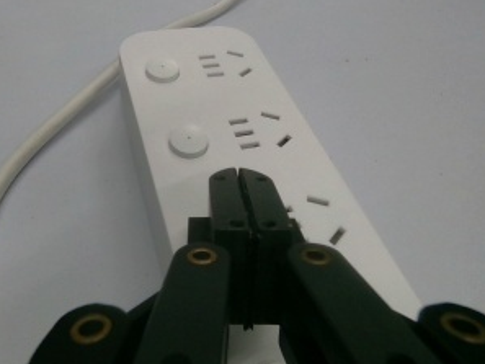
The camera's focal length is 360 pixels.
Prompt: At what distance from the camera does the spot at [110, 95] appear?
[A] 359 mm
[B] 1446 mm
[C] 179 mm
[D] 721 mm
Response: C

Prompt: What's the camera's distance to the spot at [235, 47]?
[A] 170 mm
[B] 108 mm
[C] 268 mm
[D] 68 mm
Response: A

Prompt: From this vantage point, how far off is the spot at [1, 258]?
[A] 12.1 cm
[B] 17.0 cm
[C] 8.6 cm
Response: A

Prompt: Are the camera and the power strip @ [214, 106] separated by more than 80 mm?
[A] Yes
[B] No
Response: A

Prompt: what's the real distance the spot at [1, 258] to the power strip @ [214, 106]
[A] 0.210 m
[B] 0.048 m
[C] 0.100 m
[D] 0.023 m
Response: C

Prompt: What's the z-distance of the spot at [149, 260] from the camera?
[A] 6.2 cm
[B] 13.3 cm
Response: B

